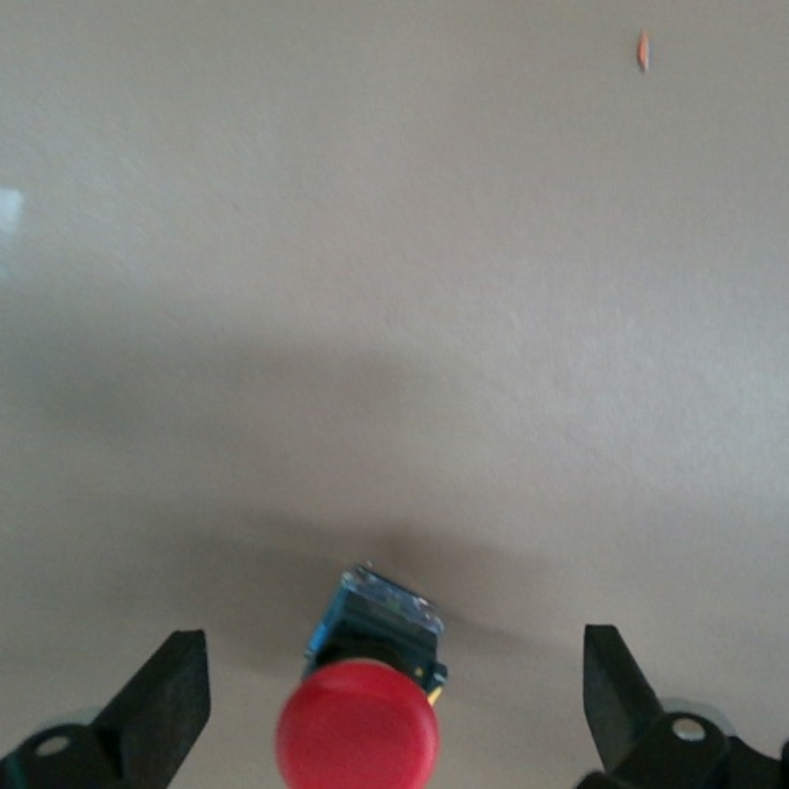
According to the camera on the gripper, do we move up or down to point at the red cap?

Down

Give the horizontal offset in the image from the fingertips to the red cap. I need it in inches.

0.3 inches to the left

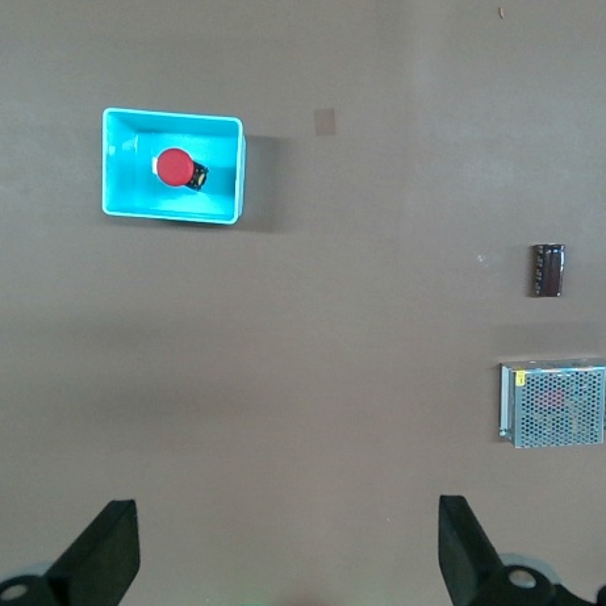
According to the camera on the gripper, do we move up or down to point at the red cap?

Up

Give the horizontal offset in the image from the fingertips to the red cap. I need it in inches.

5.6 inches to the left

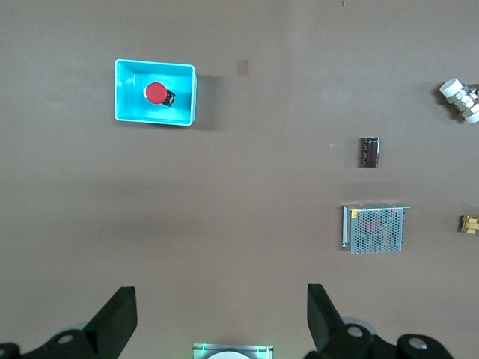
According to the camera on the gripper, do we move up or down to point at the red cap?

Up

Give the horizontal offset in the image from the fingertips to the red cap. I need it in inches.

5.6 inches to the left

